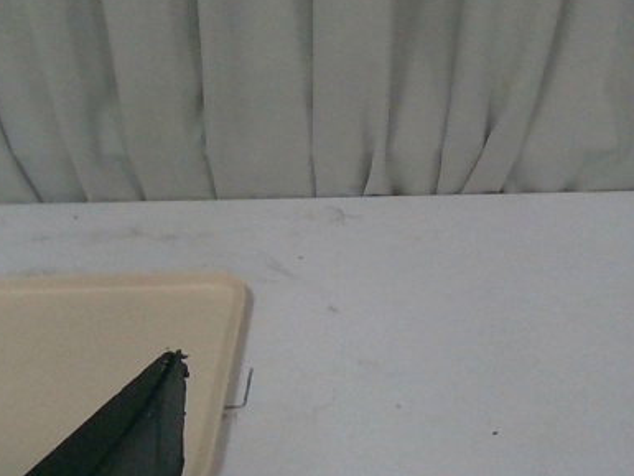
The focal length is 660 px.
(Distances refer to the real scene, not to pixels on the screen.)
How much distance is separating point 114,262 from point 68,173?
0.410ft

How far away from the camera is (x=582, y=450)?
400 mm

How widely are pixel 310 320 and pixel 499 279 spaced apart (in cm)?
16.5

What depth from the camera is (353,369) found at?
47.1cm

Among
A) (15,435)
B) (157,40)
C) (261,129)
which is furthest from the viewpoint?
(261,129)

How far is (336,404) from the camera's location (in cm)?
44.6

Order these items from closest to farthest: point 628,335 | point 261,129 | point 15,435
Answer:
point 15,435
point 628,335
point 261,129

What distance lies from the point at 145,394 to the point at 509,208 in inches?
23.44

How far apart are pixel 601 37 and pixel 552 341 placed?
0.271 m

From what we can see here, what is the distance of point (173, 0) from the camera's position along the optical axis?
0.532m

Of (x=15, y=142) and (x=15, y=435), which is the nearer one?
(x=15, y=435)

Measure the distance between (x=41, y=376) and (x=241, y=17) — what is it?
314mm

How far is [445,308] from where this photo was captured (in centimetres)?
52.0

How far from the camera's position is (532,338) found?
1.593 feet

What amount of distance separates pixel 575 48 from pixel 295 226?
0.303m

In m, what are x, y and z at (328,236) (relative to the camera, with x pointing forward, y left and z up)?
(0.616, -0.012, 0.002)

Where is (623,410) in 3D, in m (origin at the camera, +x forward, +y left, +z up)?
(0.423, -0.203, -0.115)

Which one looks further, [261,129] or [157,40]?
[261,129]

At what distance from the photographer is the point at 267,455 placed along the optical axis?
0.414 m

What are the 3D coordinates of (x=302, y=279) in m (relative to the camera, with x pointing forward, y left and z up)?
(0.564, 0.012, -0.035)

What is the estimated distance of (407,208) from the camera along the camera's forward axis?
0.652 meters

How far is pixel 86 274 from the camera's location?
0.582 meters

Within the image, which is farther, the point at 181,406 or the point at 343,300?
the point at 343,300
